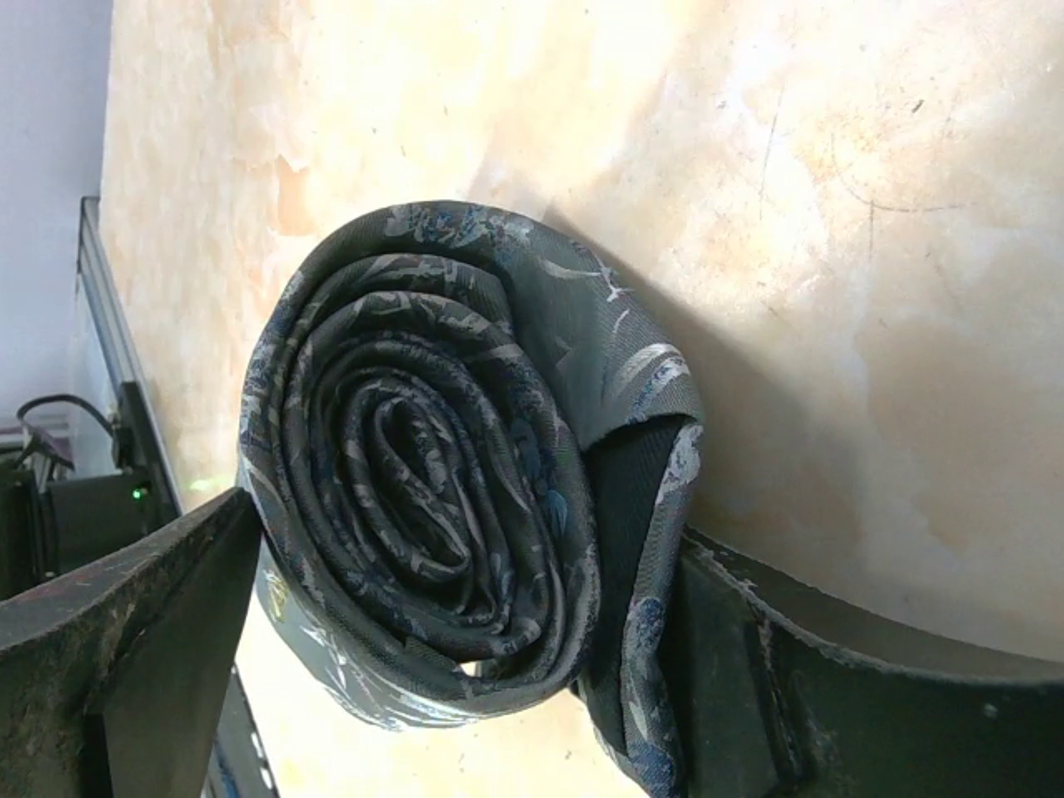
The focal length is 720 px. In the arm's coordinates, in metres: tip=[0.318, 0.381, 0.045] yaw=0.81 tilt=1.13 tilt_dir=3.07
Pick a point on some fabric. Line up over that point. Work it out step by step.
Fabric: at (464, 358)
Where the gripper would land: (549, 483)
Offset right in the image ~ 0.006 m (measured in the arm's xy plane; from this camera angle, the point appears left of the landing spot)
Offset up in the image ~ 0.030 m
Image right, in the arm's axes = (cos(yaw), sin(yaw)) = (cos(0.81), sin(0.81)) = (0.689, 0.724)
Image up, in the arm's axes = (-sin(yaw), cos(yaw)) = (-0.724, 0.689)
Move = offset right * image right + offset up * image up = 0.006 * (0.689, 0.724) + 0.030 * (-0.724, 0.689) = (-0.018, 0.025) m
Goal = tip + move = (0.318, 0.381) + (-0.018, 0.025) = (0.300, 0.406) m
Distance to move = sqrt((-0.018)**2 + 0.025**2) = 0.031 m
Lined up before moving (within 0.02 m)? 0.031 >= 0.02, so no
